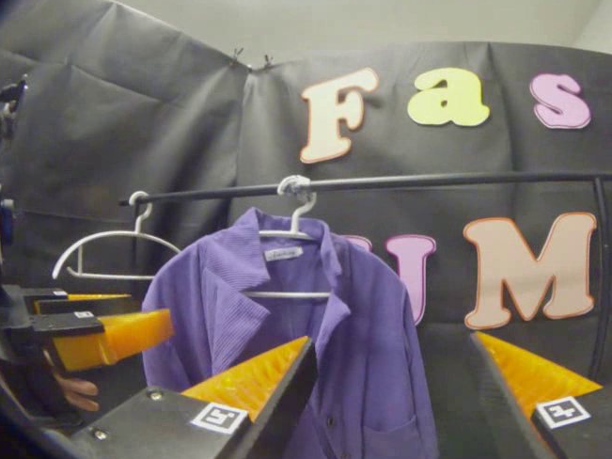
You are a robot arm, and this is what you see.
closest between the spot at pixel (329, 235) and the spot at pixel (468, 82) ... The spot at pixel (329, 235).
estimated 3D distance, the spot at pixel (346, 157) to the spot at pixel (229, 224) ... 40 cm.
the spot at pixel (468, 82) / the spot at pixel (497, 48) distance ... 25 cm.
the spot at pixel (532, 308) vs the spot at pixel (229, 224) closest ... The spot at pixel (532, 308).
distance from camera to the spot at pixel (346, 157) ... 83 cm.
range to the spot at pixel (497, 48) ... 69 cm.
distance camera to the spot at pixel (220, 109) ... 94 cm.
